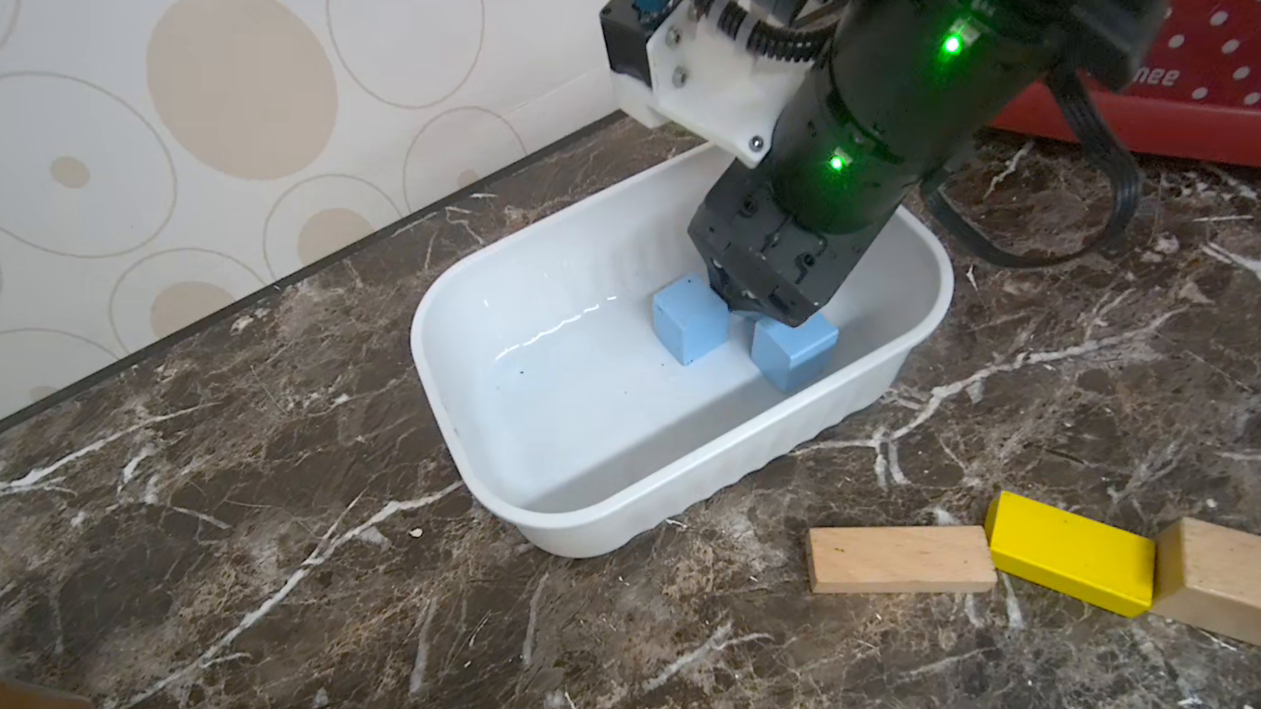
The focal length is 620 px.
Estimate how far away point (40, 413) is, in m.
0.42
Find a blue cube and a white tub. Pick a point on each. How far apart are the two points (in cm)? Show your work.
Blue cube: at (686, 307), depth ≈ 34.0 cm
White tub: at (594, 434), depth ≈ 33.8 cm
Difference in the image plane ≈ 8.2 cm
Depth difference = 34.0 - 33.8 = 0.2 cm
Distance = sqrt(difference in the image plane^2 + depth difference^2) = sqrt(8.2^2 + 0.2^2) = 8.2 cm
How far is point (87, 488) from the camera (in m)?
0.37
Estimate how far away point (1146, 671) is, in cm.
25.1
